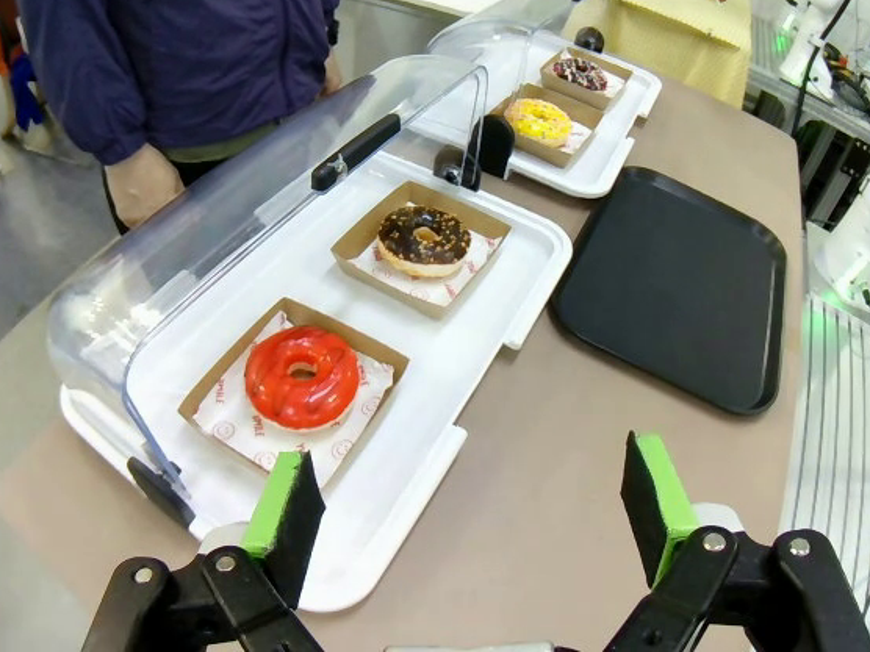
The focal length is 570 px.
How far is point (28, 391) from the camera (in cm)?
131.1
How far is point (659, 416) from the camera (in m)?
0.48
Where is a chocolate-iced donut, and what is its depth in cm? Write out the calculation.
Pixel: (424, 241)
Edge pixels: (381, 227), (466, 255)
Apparent span = sqrt((466 - 381)^2 + (255 - 227)^2) = 89 px
Real span: about 8.9 cm
Depth = focal length * real span / apparent span = 570 * 8.9 / 89 = 57.0 cm
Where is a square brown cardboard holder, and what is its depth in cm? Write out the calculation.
Pixel: (352, 244)
Edge pixels: (363, 217), (483, 277)
Apparent span = sqrt((483 - 363)^2 + (277 - 217)^2) = 134 px
Real span: about 13.8 cm
Depth = focal length * real span / apparent span = 570 * 13.8 / 134 = 58.7 cm
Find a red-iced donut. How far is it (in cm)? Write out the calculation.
Pixel: (304, 377)
Edge pixels: (246, 379), (359, 379)
Apparent span = 359 - 246 = 113 px
Real span: about 9.0 cm
Depth = focal length * real span / apparent span = 570 * 9.0 / 113 = 45.4 cm
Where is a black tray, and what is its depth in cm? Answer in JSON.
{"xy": [672, 285], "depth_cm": 60.0}
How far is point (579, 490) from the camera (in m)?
0.42
